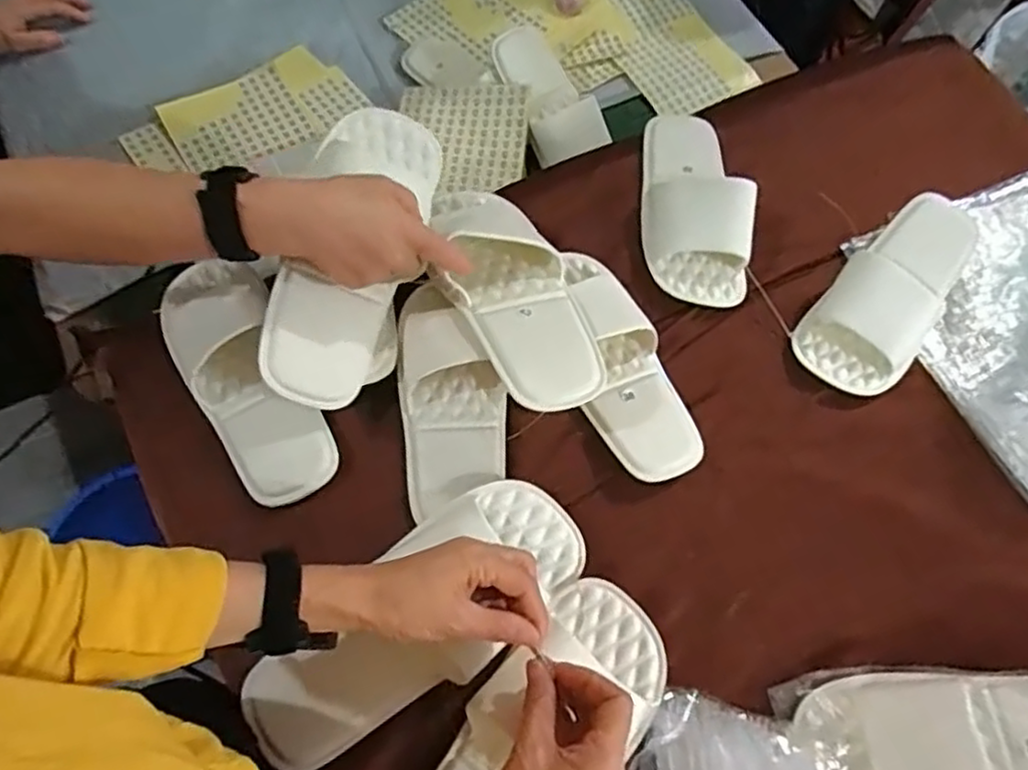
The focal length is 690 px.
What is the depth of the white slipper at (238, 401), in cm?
57.5
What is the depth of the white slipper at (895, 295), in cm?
66.1
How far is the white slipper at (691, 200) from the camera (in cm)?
69.0
